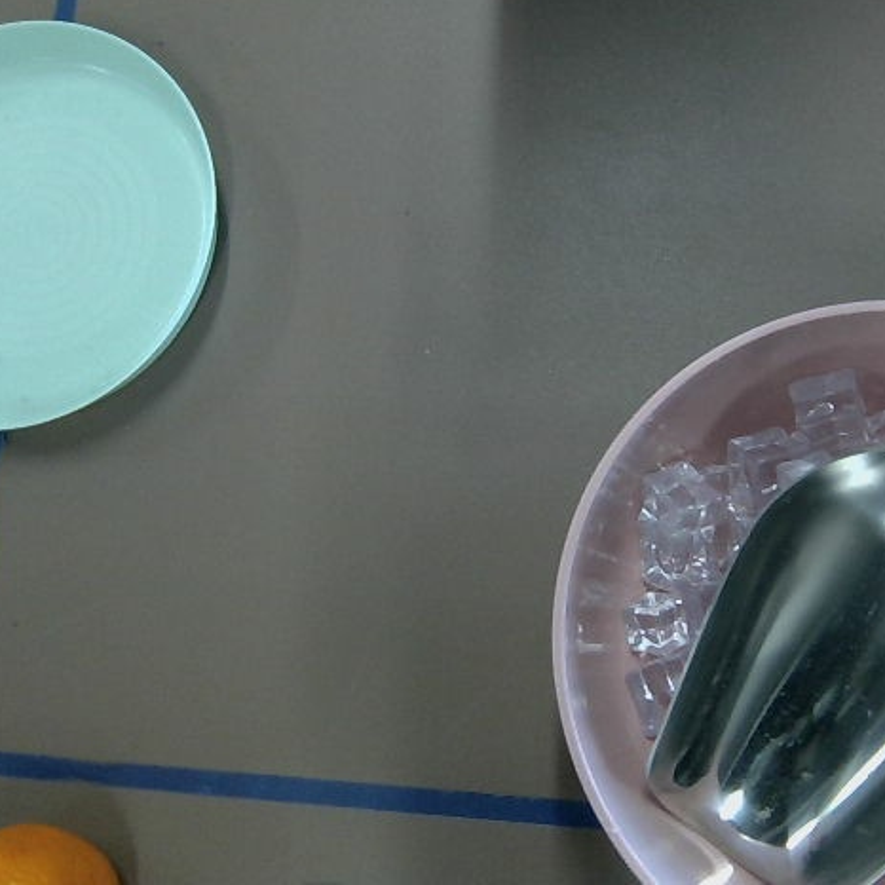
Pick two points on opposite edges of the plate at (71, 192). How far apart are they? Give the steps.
True size ≈ 18.3 cm
Opposite edges: (71, 23), (71, 413)
Apparent size = 413 - 23 = 390 px
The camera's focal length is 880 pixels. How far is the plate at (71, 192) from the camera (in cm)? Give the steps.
Depth = focal length · true size / apparent size = 880 · 18.3 / 390 = 41.3 cm
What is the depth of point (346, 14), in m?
0.402
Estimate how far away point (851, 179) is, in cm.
36.8
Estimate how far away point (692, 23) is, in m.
0.385
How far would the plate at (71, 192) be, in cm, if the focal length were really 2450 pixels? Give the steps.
Depth = focal length · true size / apparent size = 2450 · 18.3 / 390 = 115.0 cm
